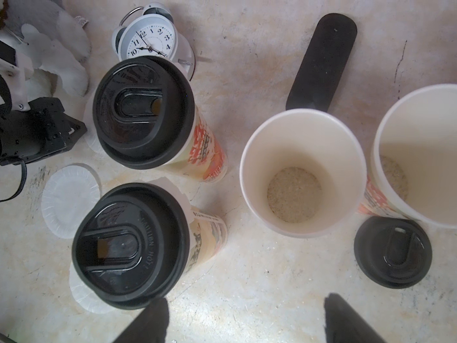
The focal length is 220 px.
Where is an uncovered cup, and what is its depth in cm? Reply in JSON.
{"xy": [454, 138], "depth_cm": 17.6}
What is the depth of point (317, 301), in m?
0.300
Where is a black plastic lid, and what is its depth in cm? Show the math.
Location: (130, 253)
Endpoints: (92, 209), (177, 281)
Size in the image = sqrt((177 - 92)^2 + (281 - 209)^2) = 111 px
True size: about 8.1 cm
Distance from the camera = focal length * true size / size in the image = 220 * 8.1 / 111 = 16.1 cm
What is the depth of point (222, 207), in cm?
34.2
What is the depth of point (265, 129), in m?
0.170
